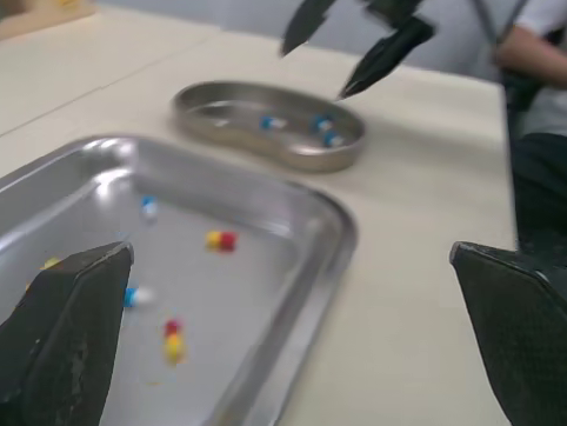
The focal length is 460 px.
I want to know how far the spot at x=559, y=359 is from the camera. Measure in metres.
0.070
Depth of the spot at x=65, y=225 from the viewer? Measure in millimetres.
280
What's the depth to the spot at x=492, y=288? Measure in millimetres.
87
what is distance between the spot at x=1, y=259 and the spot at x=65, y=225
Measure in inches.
1.7
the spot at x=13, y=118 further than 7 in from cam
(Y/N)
Y
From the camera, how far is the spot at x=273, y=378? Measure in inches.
7.4
